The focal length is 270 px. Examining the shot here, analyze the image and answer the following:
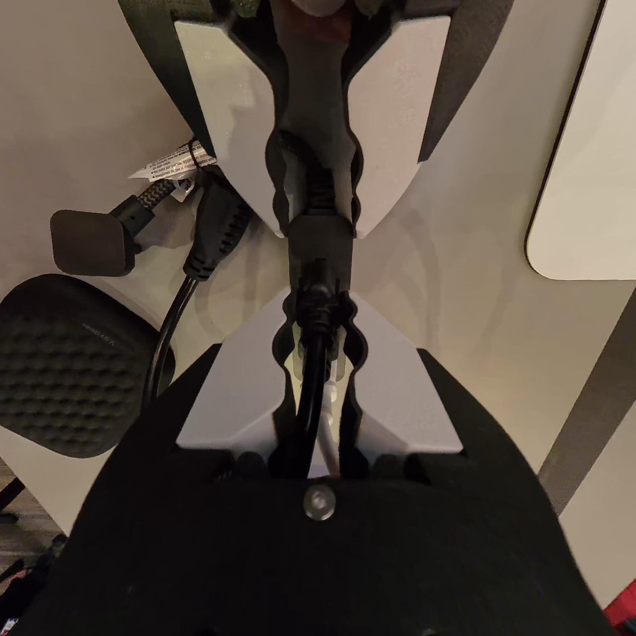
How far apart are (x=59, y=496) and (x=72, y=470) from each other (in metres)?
0.062

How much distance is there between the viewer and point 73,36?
0.137 meters

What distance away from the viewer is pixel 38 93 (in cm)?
14.9

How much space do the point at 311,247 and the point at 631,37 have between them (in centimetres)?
18.1

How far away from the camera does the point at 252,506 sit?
49 mm

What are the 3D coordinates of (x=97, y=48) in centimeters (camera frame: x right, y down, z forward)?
(-11.5, -14.1, 13.9)

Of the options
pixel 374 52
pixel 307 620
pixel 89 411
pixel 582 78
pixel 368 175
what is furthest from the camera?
pixel 89 411

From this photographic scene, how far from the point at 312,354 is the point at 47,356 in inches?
8.90

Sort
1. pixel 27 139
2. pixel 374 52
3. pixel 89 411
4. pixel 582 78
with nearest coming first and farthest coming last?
pixel 374 52, pixel 582 78, pixel 27 139, pixel 89 411

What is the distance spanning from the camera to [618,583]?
0.361 m

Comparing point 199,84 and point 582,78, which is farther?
point 582,78

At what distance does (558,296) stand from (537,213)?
6.6cm

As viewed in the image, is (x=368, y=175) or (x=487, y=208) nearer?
(x=368, y=175)

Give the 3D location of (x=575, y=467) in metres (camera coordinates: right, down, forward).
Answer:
(0.255, 0.148, 0.264)

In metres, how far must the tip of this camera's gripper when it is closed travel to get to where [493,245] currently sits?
0.121

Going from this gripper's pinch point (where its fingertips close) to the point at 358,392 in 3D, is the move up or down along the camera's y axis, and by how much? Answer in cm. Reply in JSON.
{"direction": "down", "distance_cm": 3.6}

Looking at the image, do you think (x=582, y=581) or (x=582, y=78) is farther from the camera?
(x=582, y=78)

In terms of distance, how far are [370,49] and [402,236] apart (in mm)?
112

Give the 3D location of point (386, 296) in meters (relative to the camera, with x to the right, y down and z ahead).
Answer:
(0.050, -0.016, 0.194)

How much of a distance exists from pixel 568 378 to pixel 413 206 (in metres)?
0.195

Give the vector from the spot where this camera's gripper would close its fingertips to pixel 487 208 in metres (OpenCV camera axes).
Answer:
(0.105, -0.053, 0.013)

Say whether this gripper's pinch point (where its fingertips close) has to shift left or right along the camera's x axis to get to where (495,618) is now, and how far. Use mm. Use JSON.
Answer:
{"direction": "right", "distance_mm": 24}

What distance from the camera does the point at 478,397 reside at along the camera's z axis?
232 millimetres

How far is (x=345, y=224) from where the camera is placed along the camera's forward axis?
0.151 metres

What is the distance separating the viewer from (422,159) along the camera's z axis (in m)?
0.100

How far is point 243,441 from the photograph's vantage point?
64 millimetres

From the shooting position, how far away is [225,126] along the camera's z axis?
9.5 cm
